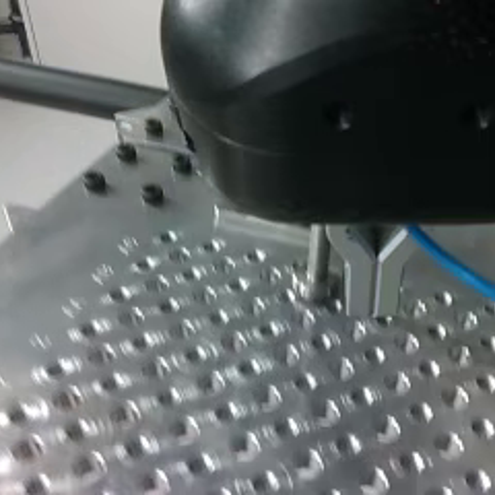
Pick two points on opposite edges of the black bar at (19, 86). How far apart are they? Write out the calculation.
Real size ~ 2.5 cm
Opposite edges: (17, 99), (24, 65)
Size in pixels = sqrt((24 - 17)**2 + (99 - 65)**2) = 35 px
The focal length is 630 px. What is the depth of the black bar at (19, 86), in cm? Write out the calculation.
Depth = focal length * real size / size in pixels = 630 * 2.5 / 35 = 45.0 cm
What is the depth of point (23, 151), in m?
1.633
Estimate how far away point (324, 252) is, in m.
0.240
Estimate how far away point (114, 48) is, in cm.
168.0
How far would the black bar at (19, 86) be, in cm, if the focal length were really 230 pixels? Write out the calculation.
Depth = focal length * real size / size in pixels = 230 * 2.5 / 35 = 16.4 cm
